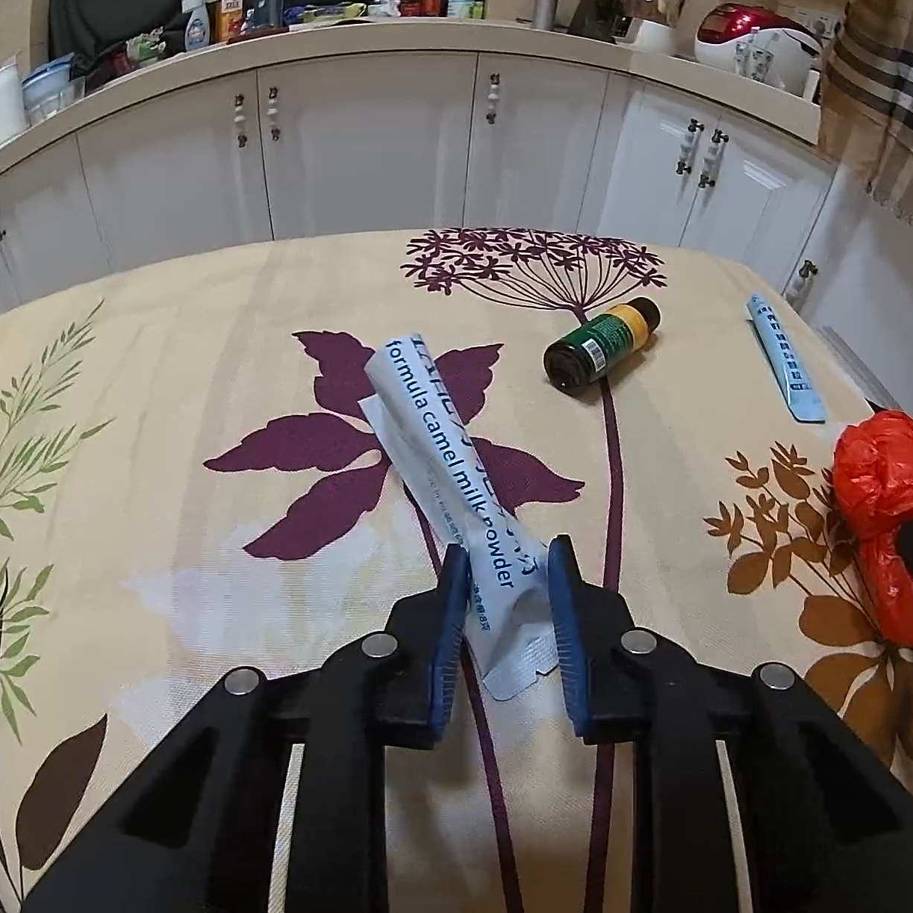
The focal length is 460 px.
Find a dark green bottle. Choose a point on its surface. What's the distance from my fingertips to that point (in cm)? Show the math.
Where the fingertips would meet: at (506, 563), depth ~ 13.1 cm
Dark green bottle: at (602, 344), depth ~ 18.3 cm
Ahead = object depth - fingertip depth = 18.3 - 13.1 = 5.2 cm
Right of the fingertips ~ 3.9 cm
Down from the fingertips ~ -7.5 cm
Distance = sqrt(ahead**2 + right**2 + down**2) = sqrt(5.2**2 + 3.9**2 + (-7.5)**2) = 9.9 cm
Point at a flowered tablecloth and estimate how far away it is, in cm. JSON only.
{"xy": [166, 406], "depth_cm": 16.2}
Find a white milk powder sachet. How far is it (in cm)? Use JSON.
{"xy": [449, 488], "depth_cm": 12.1}
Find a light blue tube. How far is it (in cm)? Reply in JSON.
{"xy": [785, 357], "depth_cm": 21.6}
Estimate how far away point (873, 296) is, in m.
0.43
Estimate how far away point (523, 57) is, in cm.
68.6
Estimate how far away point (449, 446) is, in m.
0.12
